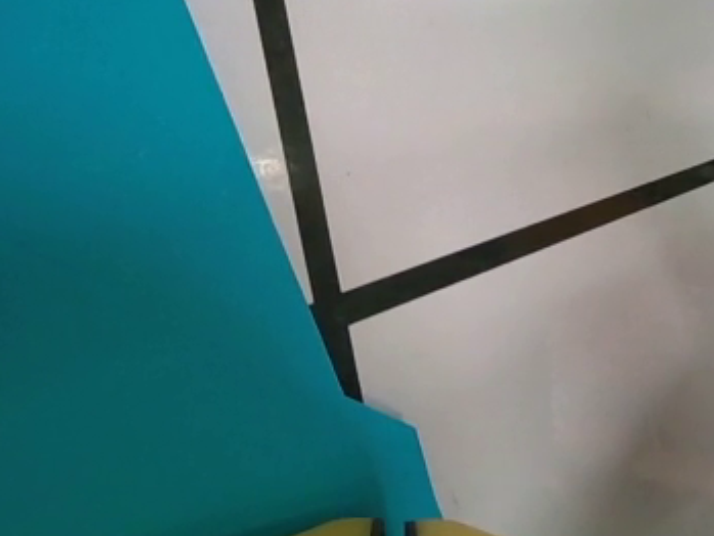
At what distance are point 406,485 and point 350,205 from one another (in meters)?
0.035

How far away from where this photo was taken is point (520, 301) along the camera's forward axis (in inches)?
4.47

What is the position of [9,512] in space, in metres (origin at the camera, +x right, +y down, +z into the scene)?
(-0.030, 0.021, 0.071)

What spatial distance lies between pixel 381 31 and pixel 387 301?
0.107ft

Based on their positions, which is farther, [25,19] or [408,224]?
[408,224]

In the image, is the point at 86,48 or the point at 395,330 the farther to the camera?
the point at 395,330

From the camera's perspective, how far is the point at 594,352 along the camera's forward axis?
12.5cm

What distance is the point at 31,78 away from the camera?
71 millimetres

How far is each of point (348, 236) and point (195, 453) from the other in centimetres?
3.0

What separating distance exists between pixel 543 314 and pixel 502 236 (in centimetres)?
1.4

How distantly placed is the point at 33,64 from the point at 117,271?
0.020 m

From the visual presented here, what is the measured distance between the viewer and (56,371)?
0.241 feet

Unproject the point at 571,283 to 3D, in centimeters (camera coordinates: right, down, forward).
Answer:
(3.2, 0.2, 12.1)

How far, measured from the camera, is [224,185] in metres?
0.083

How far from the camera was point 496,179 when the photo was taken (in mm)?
110

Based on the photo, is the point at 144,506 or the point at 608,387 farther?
the point at 608,387

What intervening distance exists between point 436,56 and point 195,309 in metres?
0.046

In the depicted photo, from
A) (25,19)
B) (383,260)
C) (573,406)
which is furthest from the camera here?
(573,406)

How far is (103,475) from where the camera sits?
0.076m

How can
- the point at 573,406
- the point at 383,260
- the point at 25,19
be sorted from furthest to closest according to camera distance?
1. the point at 573,406
2. the point at 383,260
3. the point at 25,19

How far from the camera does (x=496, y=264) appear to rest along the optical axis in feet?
0.362

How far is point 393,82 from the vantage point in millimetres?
98

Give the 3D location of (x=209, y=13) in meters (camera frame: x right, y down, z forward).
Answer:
(-0.015, -0.026, 0.083)
